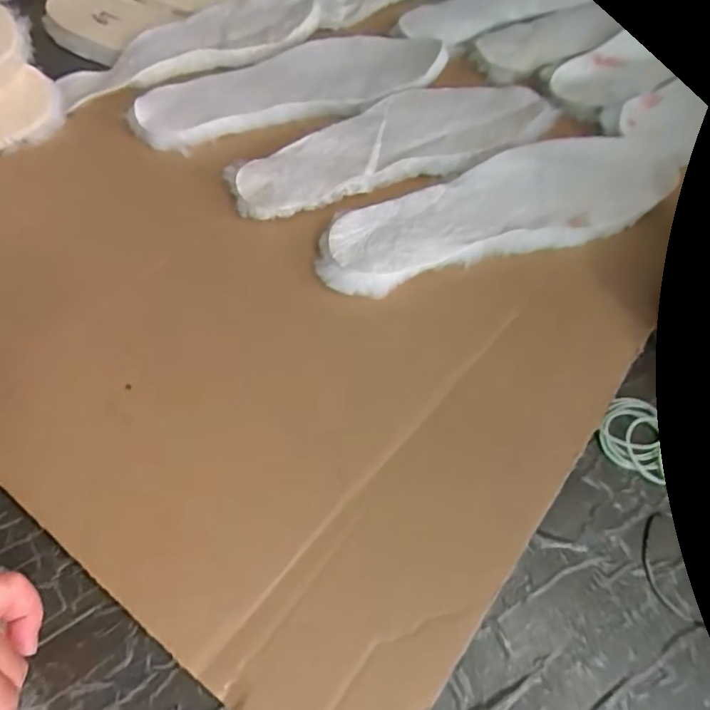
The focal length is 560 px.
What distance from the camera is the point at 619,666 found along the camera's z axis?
278 millimetres

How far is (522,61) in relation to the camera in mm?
525

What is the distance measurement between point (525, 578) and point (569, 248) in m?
0.24

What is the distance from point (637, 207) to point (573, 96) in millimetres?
143

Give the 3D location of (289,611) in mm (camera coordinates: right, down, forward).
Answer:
(-34, 130, 283)

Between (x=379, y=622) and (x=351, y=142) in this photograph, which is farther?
(x=351, y=142)

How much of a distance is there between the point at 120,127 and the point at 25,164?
0.09 m

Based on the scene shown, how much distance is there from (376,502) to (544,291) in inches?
7.66

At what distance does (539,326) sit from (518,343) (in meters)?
0.02

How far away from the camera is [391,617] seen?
0.923ft

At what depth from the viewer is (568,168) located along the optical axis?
0.44 m

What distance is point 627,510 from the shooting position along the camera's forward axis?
0.32 meters

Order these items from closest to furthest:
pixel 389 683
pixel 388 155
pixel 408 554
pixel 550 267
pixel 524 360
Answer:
pixel 389 683
pixel 408 554
pixel 524 360
pixel 550 267
pixel 388 155

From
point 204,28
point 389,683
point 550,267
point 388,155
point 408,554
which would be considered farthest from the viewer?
point 204,28

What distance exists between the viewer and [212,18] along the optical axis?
1.887 feet

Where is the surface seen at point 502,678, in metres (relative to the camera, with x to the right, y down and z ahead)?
(0.072, 0.160, 0.274)

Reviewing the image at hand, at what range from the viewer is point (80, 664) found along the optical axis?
0.27 meters

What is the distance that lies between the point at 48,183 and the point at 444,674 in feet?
1.58

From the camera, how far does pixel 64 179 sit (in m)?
0.49

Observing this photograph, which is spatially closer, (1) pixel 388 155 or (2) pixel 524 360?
(2) pixel 524 360

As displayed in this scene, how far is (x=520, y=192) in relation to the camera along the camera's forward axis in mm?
431

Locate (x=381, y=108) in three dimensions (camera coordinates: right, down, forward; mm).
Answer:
(23, -214, 484)

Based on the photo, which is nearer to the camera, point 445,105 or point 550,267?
point 550,267
